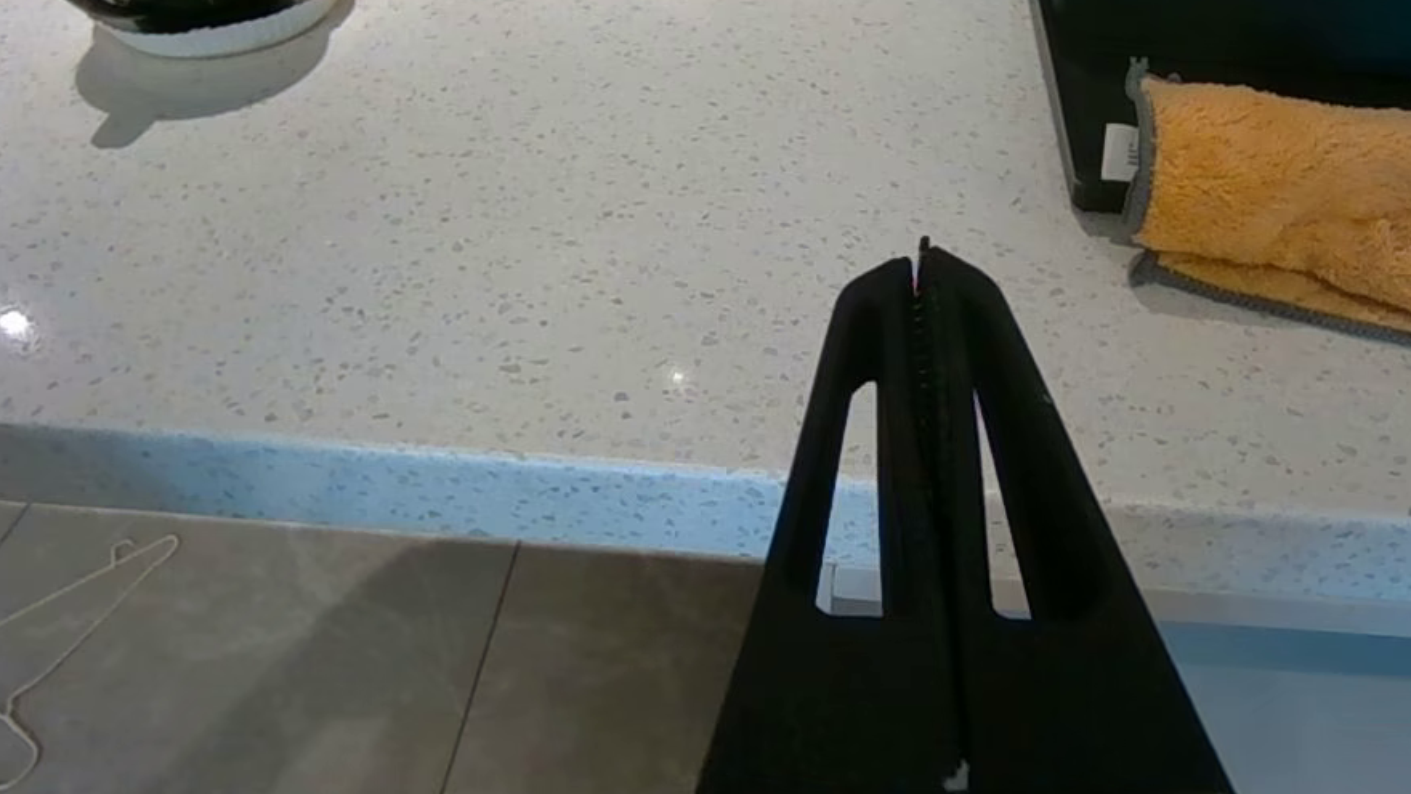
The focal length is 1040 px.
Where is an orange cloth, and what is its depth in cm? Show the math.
Pixel: (1395, 218)
Edge pixels: (1351, 317), (1401, 110)
Apparent size = sqrt((1401 - 1351)**2 + (317 - 110)**2) = 213 px
Real size ~ 6.7 cm
Depth = focal length * real size / apparent size = 1040 * 6.7 / 213 = 32.7 cm
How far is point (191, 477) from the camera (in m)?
0.281
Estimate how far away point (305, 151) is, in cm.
36.2
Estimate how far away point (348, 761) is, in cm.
104.3
